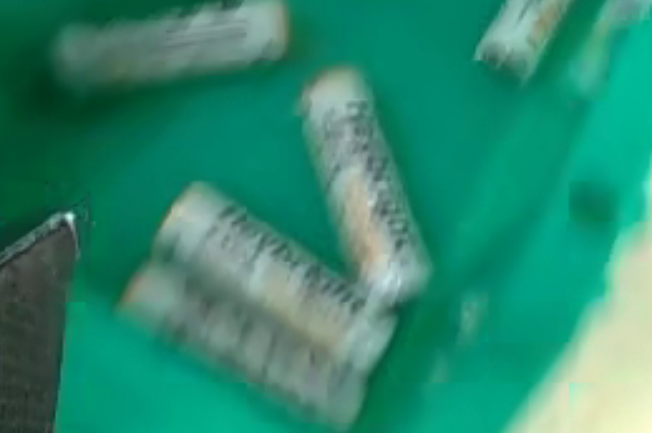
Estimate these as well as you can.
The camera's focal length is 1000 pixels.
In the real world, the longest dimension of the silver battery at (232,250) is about 4.8 cm.
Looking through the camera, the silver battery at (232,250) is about 19.0 cm away.
